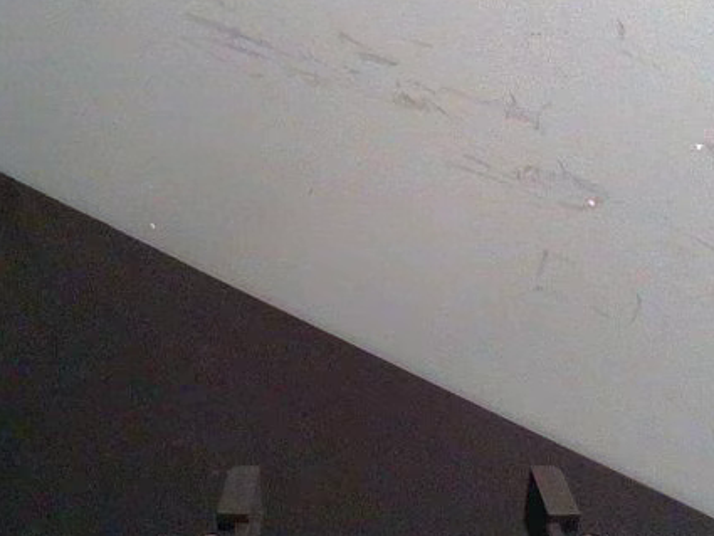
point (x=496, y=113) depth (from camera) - 386 millimetres.
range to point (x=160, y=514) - 292 millimetres.
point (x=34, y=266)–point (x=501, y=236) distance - 290 millimetres.
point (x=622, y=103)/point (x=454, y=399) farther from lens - Point (x=454, y=399).
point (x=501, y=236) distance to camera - 411 millimetres.
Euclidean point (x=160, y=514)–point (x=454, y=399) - 213 millimetres.
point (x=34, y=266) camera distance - 410 millimetres.
